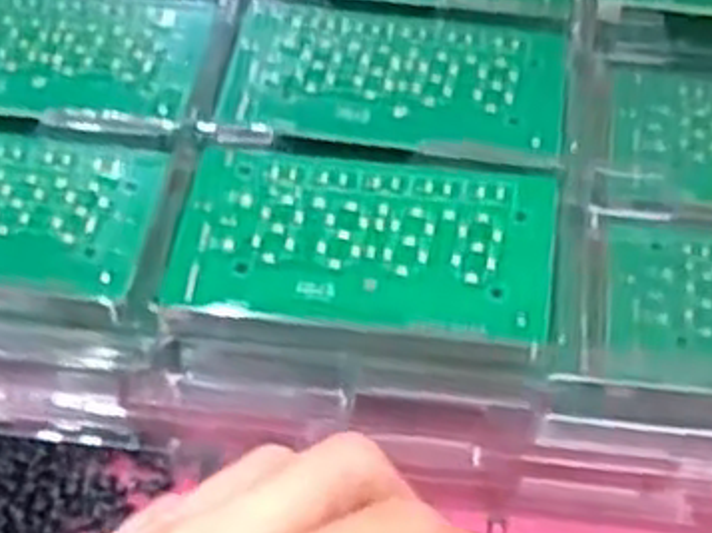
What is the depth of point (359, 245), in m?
0.36
